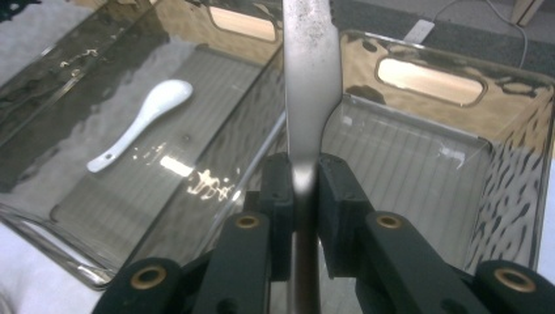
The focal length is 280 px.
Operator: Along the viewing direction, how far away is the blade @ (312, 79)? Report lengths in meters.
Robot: The blade @ (312, 79) sits about 0.087 meters away.
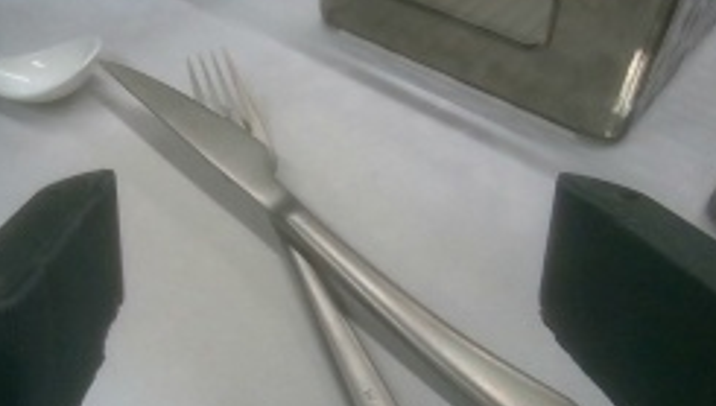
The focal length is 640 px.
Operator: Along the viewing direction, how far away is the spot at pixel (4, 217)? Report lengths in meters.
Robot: The spot at pixel (4, 217) sits about 0.236 meters away.
